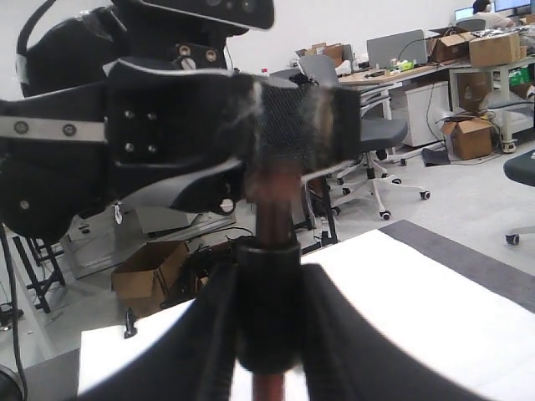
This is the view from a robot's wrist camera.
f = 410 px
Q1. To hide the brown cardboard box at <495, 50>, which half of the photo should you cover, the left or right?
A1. right

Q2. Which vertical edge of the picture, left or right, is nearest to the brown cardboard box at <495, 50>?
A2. right

